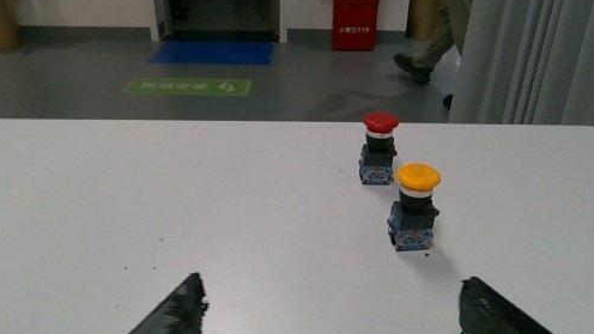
How far does the red cap lie from the point of view of this shot, in centimetres? Tell me briefly.
Answer:
Somewhere near 50.8 centimeters.
Lateral shift needed to align the end effector with the red cap, in centimetres? Tell me briefly.
Answer:
Around 9.3 centimeters right.
